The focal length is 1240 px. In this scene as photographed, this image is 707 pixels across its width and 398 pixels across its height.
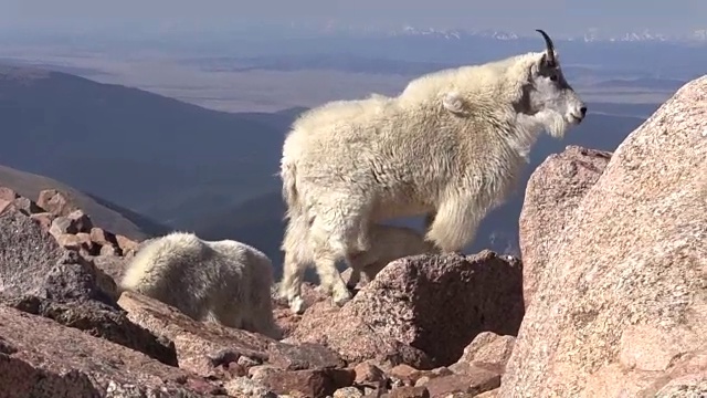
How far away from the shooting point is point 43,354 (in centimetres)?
411

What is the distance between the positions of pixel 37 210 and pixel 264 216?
23513 millimetres

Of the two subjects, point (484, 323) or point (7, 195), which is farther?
point (7, 195)

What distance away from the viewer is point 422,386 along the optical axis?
5.68m

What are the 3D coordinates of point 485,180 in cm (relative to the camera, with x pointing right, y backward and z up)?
(114, -1075, 16)

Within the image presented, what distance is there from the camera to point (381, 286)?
765cm

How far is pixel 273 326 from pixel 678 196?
17.4ft

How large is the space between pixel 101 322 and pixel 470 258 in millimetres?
3050

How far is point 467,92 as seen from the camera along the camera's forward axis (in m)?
10.8

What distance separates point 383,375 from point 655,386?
290 centimetres

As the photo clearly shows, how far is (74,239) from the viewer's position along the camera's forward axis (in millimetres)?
12000

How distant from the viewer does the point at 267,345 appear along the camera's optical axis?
22.5 feet

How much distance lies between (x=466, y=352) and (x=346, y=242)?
11.2 feet

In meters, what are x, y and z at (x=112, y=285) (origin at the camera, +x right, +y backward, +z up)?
(-1.58, -8.13, -0.57)

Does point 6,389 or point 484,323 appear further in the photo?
point 484,323

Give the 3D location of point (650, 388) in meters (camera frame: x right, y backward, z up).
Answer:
(0.85, -3.56, -0.54)

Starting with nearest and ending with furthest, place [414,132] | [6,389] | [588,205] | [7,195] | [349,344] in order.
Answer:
[6,389] → [588,205] → [349,344] → [414,132] → [7,195]

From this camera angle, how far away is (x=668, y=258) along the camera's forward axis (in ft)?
13.0

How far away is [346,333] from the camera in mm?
7383

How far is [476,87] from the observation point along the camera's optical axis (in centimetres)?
1094

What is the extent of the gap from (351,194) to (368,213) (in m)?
0.25

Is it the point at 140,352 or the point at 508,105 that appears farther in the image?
the point at 508,105

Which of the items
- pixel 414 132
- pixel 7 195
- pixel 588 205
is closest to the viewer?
pixel 588 205
